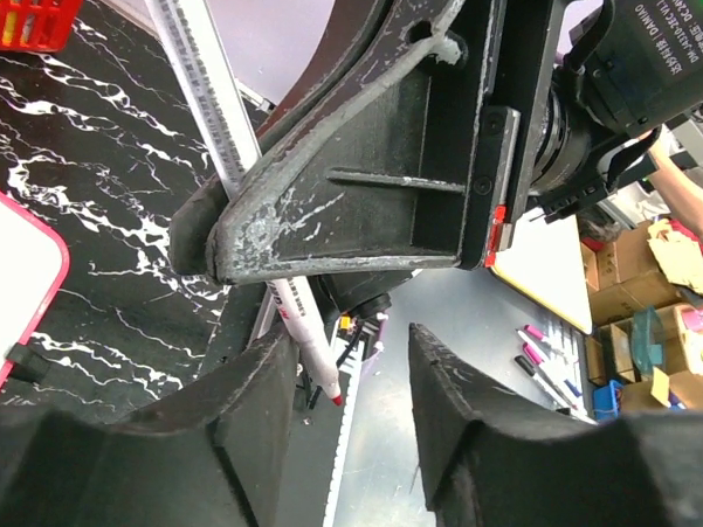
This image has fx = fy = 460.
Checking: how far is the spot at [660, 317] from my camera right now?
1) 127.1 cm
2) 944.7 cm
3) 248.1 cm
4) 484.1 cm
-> 3
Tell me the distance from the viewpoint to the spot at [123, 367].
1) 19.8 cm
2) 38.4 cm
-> 2
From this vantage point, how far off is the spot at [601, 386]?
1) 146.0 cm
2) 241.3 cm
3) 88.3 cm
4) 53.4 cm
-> 2
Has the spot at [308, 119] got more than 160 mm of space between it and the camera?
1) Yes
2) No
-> 2
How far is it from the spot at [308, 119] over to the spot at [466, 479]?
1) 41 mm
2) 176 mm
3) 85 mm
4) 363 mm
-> 3
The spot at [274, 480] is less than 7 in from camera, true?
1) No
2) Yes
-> 2
